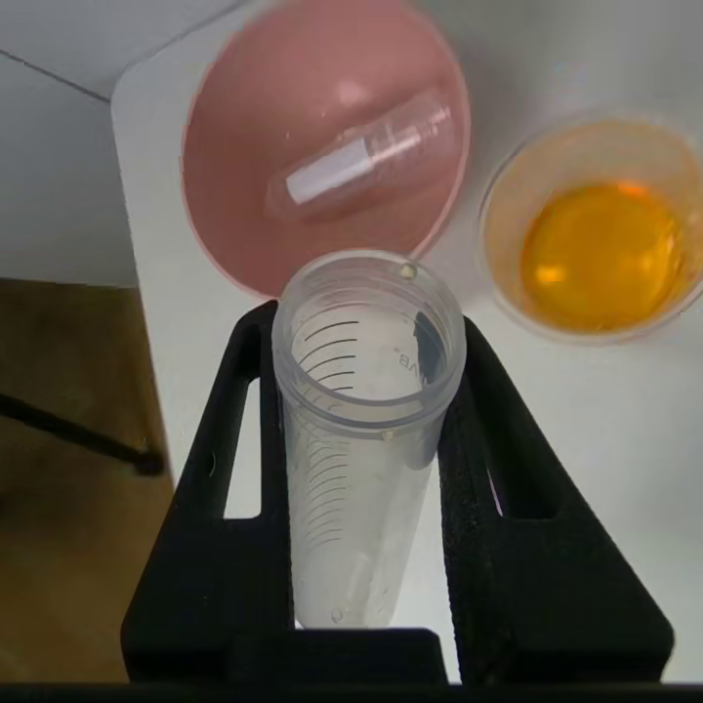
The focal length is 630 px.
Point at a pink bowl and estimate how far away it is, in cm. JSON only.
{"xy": [329, 60], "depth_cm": 33.0}
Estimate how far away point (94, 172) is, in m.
0.595
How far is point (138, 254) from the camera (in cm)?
44.6
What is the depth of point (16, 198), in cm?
61.2
